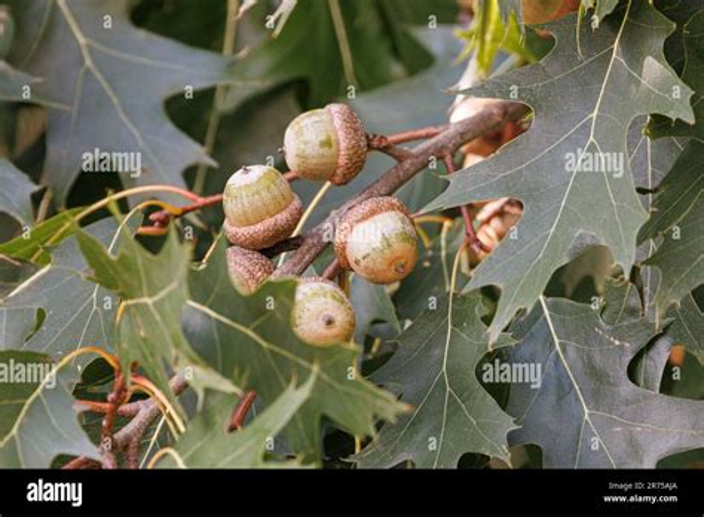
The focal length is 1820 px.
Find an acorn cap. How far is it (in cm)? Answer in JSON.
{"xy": [348, 143], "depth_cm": 41.5}
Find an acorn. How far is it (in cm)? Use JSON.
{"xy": [377, 241], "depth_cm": 39.8}
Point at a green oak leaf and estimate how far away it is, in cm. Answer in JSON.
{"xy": [278, 355], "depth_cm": 36.4}
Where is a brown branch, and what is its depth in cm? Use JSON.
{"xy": [404, 176], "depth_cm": 42.8}
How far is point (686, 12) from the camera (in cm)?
41.4
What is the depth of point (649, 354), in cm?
43.1
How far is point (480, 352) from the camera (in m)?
0.420
